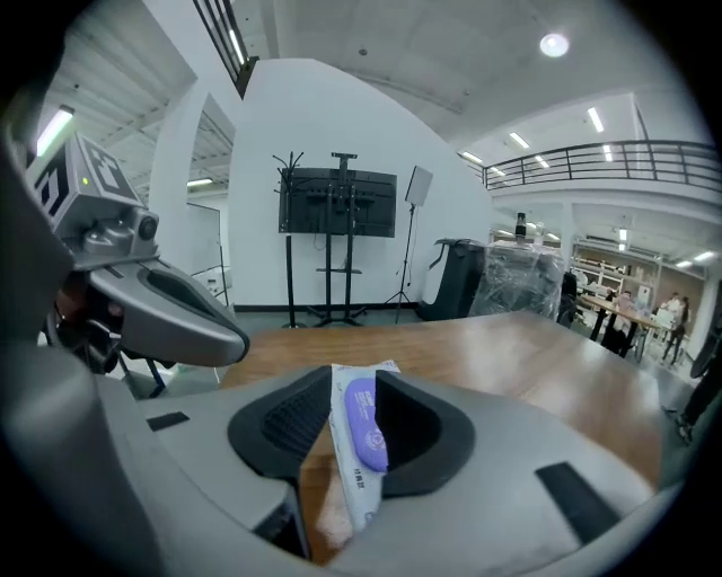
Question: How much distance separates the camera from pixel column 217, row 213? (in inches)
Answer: The distance between the lens and pixel column 217, row 213 is 81.1 inches.

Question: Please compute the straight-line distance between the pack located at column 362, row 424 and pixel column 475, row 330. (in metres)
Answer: The estimated distance from pixel column 475, row 330 to the pack located at column 362, row 424 is 0.383 metres.

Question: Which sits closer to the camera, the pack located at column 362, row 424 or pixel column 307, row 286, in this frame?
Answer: Between the pack located at column 362, row 424 and pixel column 307, row 286, the lens is nearest to the pack located at column 362, row 424.

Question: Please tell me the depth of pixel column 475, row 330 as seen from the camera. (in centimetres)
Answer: Looking through the camera, pixel column 475, row 330 is about 38.5 centimetres away.

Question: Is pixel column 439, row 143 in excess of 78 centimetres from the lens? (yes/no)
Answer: yes

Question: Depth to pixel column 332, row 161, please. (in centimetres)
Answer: Pixel column 332, row 161 is at a depth of 167.1 centimetres.

